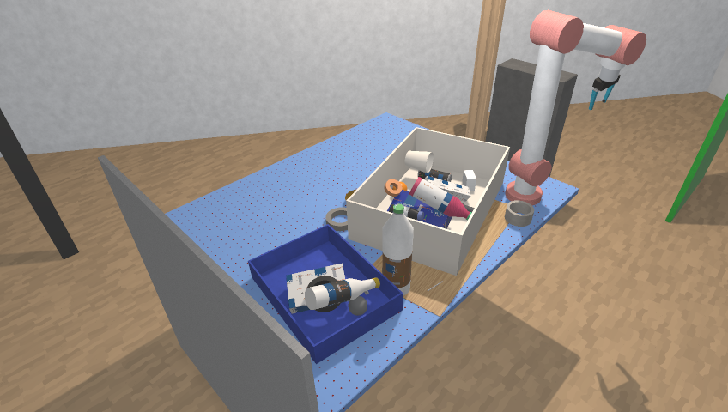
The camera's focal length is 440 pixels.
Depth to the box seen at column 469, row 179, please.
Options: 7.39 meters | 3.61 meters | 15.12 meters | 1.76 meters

1.76 meters

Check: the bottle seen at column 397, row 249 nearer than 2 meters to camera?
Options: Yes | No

Yes

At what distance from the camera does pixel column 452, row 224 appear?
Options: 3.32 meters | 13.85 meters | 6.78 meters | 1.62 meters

1.62 meters

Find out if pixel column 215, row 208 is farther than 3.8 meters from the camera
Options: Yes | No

No

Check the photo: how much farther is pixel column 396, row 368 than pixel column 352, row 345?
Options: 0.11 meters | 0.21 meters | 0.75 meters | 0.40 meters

0.75 meters

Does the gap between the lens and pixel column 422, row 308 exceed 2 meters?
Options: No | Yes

No

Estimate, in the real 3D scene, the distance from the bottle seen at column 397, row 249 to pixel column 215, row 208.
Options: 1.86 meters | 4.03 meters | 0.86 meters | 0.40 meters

0.86 meters

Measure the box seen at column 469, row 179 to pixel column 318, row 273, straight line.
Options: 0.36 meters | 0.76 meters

0.76 meters

